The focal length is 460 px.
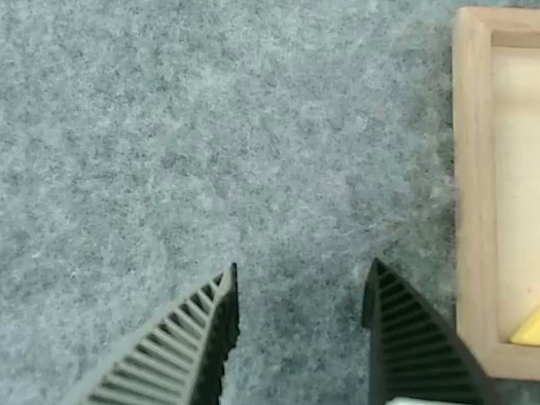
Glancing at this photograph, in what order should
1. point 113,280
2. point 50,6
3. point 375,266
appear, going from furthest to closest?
1. point 50,6
2. point 113,280
3. point 375,266

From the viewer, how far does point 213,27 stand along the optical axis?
0.17 m

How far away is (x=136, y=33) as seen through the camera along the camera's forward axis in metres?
0.17

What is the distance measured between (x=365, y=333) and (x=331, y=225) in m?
0.04

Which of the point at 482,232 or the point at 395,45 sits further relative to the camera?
the point at 395,45

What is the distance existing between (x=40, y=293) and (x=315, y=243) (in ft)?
0.29

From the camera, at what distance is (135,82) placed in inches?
6.62

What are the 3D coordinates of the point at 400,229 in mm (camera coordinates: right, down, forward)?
(43, 9, 150)

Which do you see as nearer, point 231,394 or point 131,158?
point 231,394

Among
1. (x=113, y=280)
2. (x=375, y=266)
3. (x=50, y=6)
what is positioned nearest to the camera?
(x=375, y=266)

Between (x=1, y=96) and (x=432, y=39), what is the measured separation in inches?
6.03

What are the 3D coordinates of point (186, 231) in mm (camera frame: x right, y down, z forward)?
(-27, 10, 155)

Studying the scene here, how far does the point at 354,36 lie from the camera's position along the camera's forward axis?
169 mm

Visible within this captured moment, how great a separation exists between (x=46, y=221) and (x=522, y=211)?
0.15m

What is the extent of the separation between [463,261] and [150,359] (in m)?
0.10

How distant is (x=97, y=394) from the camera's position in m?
0.08

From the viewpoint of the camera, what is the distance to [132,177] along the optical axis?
0.16 m

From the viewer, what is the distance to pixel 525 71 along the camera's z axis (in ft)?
0.52

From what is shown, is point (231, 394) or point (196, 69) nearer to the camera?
point (231, 394)

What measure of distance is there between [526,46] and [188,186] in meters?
0.13

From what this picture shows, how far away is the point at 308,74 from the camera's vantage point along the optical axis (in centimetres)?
16.6

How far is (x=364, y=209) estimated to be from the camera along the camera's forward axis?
0.15 metres

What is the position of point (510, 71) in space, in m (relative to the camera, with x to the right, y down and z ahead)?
(0.082, -0.045, 0.158)
